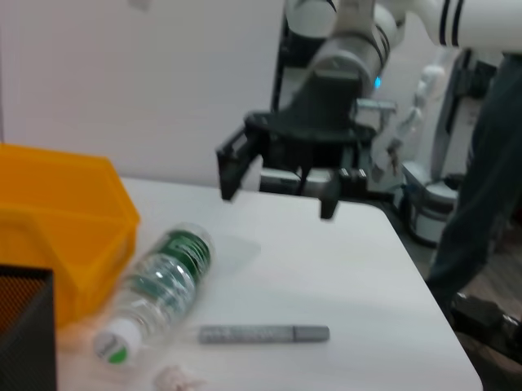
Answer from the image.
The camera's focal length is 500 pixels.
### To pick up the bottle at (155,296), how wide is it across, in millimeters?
56 millimeters

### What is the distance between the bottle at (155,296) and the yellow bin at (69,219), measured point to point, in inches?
5.8 inches

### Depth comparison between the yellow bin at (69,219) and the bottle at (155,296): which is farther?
the yellow bin

